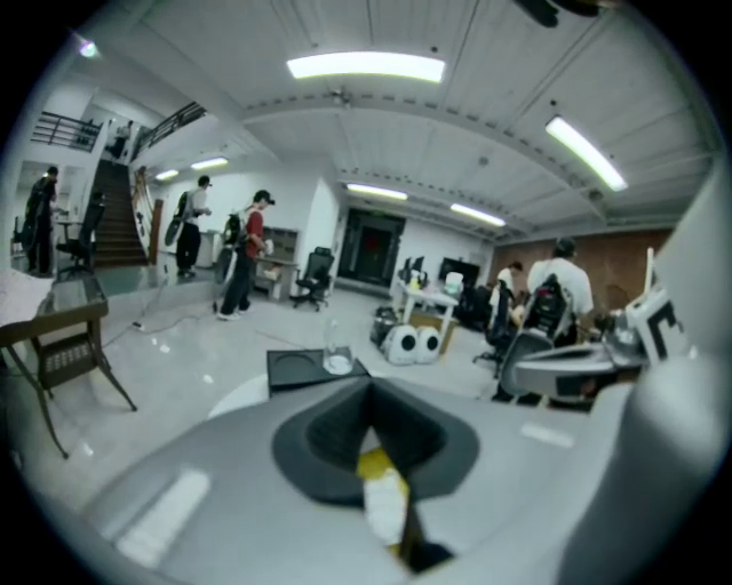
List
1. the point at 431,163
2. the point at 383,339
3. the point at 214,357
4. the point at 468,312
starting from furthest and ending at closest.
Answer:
the point at 468,312 > the point at 431,163 > the point at 383,339 > the point at 214,357

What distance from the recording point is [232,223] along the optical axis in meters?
1.612

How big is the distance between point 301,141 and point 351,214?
9.114ft

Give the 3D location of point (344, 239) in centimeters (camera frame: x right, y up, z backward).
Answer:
(-70.6, 162.0, -505.3)

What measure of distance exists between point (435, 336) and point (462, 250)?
4.001 metres

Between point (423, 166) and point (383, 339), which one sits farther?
point (423, 166)

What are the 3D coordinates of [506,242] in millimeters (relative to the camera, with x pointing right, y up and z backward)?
(3872, 1408, -3987)

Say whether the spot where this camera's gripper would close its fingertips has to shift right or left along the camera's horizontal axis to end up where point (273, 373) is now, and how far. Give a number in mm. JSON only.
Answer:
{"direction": "left", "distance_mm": 175}

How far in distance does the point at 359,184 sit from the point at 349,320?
8.840 ft

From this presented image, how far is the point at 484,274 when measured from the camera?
4785mm

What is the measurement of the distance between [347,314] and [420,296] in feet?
4.668

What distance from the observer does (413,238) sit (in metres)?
4.777

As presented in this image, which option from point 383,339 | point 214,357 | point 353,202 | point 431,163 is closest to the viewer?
point 214,357

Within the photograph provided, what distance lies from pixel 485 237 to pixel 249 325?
5.907 metres

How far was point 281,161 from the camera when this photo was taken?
2614 mm

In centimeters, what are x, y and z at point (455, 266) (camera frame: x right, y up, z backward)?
(254.1, 75.6, -466.0)

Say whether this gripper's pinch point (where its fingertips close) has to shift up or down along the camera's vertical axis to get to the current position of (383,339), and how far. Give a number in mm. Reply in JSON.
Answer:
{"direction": "down", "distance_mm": 494}

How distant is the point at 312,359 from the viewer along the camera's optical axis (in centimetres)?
34.3

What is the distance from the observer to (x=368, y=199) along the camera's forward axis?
14.151 ft

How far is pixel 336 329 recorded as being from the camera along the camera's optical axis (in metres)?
0.326

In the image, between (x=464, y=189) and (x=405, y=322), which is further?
(x=464, y=189)

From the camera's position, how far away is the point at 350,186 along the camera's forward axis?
3.227 m

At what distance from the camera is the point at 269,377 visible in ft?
0.827

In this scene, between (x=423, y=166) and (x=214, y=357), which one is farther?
(x=423, y=166)

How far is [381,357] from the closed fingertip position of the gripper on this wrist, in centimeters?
182.6

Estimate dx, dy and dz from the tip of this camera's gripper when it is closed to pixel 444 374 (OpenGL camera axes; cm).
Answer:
(81.4, -83.0, -156.4)

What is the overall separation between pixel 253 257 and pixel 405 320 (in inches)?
76.65
